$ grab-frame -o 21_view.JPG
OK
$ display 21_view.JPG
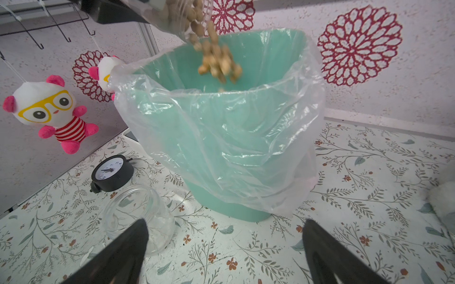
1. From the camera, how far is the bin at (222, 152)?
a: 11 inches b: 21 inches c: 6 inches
c: 6 inches
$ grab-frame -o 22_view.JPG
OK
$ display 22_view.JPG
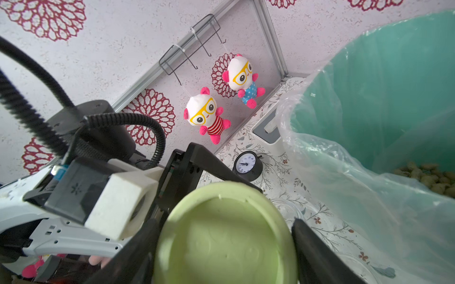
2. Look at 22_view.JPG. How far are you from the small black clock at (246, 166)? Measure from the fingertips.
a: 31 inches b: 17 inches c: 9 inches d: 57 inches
b: 17 inches
